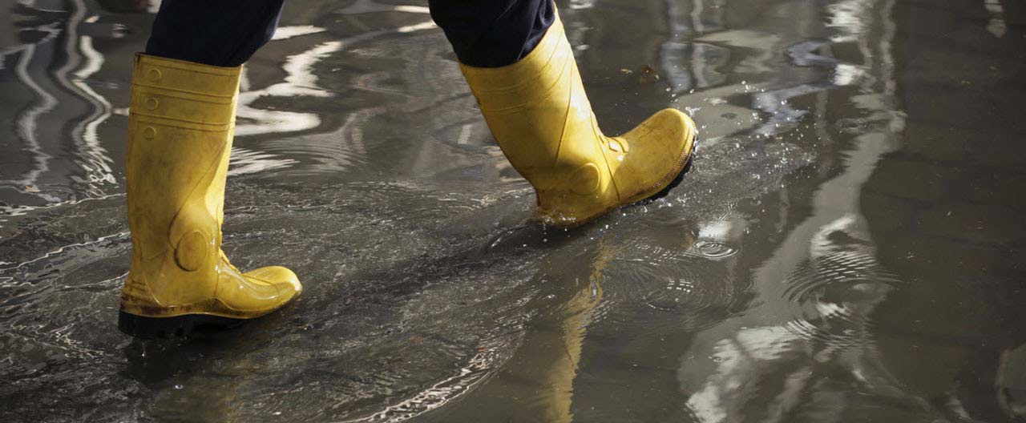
The physical length of the yellow rubber boot located at (186, 204) comes to roughly 0.36 m.
